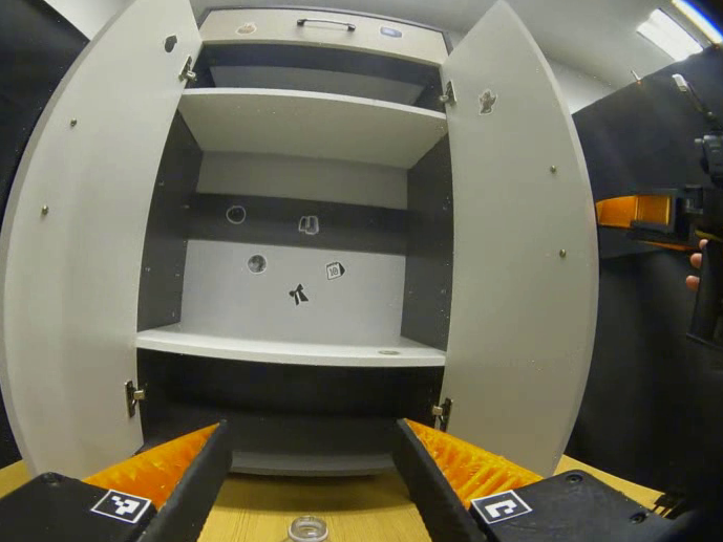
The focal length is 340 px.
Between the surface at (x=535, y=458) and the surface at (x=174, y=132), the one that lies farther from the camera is the surface at (x=174, y=132).
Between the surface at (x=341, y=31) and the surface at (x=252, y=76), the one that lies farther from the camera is the surface at (x=252, y=76).
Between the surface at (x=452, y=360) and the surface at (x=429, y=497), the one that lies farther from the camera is the surface at (x=452, y=360).
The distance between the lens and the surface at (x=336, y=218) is 27 in.
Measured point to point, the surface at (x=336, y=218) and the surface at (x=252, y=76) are 16 in apart.
